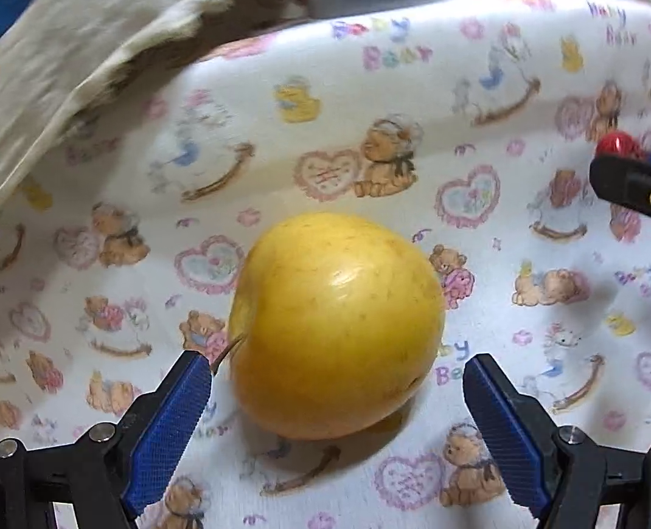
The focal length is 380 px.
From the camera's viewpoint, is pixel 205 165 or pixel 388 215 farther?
pixel 388 215

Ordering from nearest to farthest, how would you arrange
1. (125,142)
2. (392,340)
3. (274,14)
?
(392,340) → (125,142) → (274,14)

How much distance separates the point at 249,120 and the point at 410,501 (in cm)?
16.5

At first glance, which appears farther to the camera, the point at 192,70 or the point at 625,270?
the point at 625,270

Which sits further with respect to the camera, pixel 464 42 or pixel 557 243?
pixel 557 243

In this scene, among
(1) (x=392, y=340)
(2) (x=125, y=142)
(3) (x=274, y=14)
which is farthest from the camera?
(3) (x=274, y=14)

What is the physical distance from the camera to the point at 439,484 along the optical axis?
4.97 inches

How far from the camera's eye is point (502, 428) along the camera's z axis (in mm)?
79

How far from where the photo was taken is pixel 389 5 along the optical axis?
12.6cm

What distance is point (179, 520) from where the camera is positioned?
13.5 centimetres

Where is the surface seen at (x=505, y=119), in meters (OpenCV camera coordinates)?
(0.084, -0.067, 0.149)

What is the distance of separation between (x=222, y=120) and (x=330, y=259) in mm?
71

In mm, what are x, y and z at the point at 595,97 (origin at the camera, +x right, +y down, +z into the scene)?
(142, -87, 144)

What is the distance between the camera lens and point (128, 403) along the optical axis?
19.2 cm

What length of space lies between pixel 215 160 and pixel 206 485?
148mm

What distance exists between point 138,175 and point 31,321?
0.426 ft

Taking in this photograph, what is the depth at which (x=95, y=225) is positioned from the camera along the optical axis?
0.156m

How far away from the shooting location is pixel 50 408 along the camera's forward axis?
19.6cm

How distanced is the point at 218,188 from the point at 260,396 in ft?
0.291

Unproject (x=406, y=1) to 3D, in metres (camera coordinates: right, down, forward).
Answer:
(0.033, -0.109, 0.125)

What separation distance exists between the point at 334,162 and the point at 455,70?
0.214ft

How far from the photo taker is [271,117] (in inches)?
5.42

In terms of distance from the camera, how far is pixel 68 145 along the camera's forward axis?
5.06 inches
